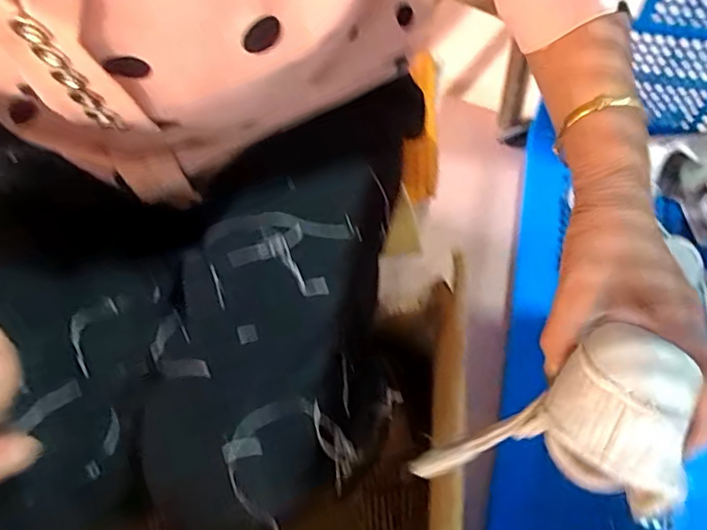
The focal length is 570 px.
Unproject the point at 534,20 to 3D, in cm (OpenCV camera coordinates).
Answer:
(10.8, -14.5, 33.0)

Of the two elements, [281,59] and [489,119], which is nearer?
[281,59]

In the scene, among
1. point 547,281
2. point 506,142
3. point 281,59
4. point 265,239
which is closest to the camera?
point 281,59

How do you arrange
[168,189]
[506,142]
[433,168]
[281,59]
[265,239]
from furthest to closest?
[506,142] > [433,168] > [168,189] > [265,239] > [281,59]

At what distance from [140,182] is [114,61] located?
0.555ft

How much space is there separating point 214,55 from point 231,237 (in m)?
0.134

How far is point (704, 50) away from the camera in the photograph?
2.021 ft

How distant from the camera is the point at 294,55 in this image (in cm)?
25.8

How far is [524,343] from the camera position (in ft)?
2.225

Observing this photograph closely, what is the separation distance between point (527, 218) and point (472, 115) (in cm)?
19.7

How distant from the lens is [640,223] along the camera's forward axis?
0.283 meters

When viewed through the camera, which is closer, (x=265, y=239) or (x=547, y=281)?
(x=265, y=239)

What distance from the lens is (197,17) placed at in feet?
0.736

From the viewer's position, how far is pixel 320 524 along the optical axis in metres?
0.661

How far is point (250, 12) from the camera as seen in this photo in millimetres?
229

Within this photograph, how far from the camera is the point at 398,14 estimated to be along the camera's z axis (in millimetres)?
407

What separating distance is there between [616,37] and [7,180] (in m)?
0.385

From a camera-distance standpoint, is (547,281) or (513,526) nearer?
(513,526)

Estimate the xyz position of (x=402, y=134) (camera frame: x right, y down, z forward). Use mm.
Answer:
(42, -107, 469)

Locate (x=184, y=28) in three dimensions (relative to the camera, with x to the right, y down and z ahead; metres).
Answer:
(-0.063, -0.089, 0.227)

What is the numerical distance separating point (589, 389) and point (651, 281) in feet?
0.238

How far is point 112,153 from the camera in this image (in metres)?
0.373

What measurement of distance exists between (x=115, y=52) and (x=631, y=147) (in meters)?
0.250
